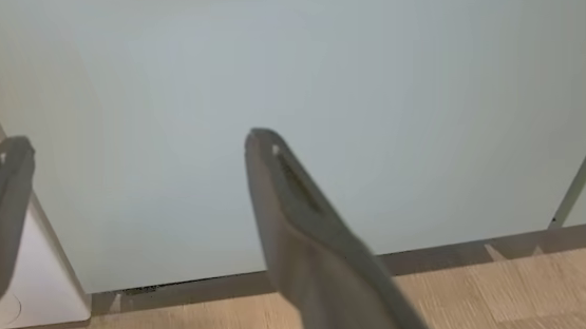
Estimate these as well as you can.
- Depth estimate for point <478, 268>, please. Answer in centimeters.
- 60.7 cm or so.
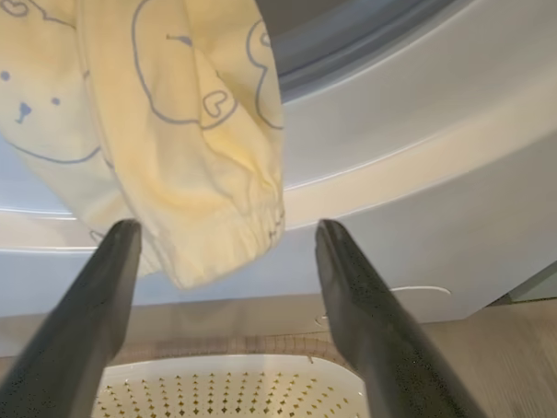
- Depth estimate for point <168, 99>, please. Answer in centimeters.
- 14.2 cm or so.
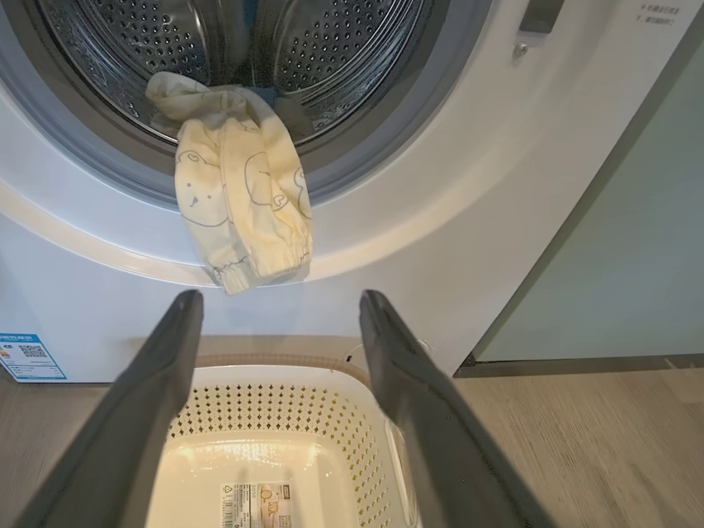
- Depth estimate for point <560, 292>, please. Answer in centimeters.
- 47.8 cm or so.
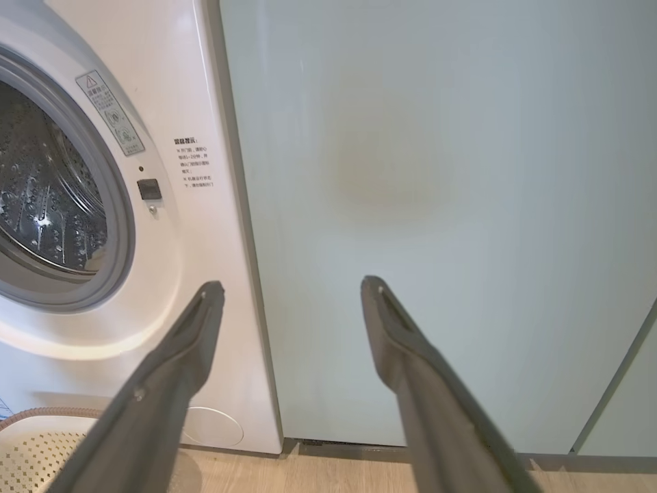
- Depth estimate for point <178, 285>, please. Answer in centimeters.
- 37.4 cm or so.
